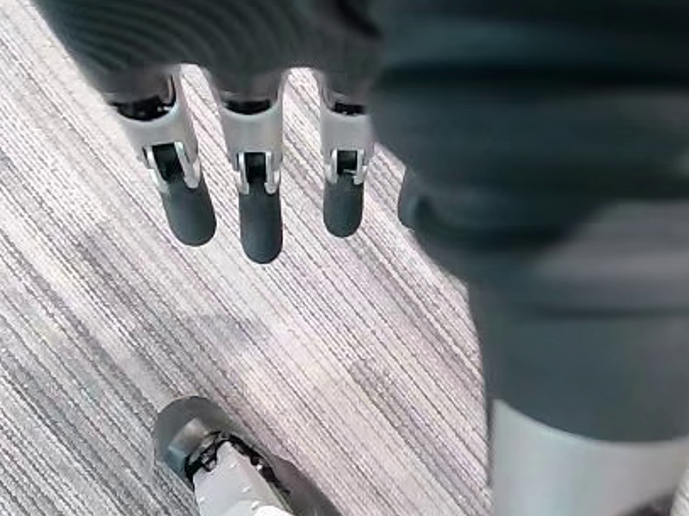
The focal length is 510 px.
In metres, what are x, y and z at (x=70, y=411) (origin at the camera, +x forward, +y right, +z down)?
(0.383, -0.219, 0.122)

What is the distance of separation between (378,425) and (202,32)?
15.68 inches

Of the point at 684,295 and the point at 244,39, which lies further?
the point at 244,39

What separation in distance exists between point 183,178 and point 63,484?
342 millimetres

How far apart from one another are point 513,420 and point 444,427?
0.405 metres

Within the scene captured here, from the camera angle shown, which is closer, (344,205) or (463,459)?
(344,205)

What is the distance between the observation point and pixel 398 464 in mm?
424

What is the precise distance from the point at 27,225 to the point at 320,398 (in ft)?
0.919

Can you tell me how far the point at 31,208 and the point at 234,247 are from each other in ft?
0.549

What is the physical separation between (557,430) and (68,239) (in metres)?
0.435

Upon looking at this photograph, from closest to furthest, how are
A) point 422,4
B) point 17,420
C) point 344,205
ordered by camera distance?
1. point 422,4
2. point 344,205
3. point 17,420

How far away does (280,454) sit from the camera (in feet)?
1.340

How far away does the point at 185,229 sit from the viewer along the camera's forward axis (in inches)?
6.92

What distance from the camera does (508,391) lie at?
0.063 meters

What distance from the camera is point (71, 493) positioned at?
0.371m

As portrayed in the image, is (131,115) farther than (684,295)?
Yes

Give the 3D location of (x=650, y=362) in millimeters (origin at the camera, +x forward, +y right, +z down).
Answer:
(54, 31, 11)

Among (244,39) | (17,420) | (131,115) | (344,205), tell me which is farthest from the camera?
(17,420)

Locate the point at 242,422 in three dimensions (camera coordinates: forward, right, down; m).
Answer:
(0.408, -0.085, 0.136)

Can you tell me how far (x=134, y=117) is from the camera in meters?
0.130

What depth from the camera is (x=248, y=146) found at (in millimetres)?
153

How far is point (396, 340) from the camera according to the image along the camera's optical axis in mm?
452

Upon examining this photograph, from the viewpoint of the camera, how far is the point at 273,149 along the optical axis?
0.518ft
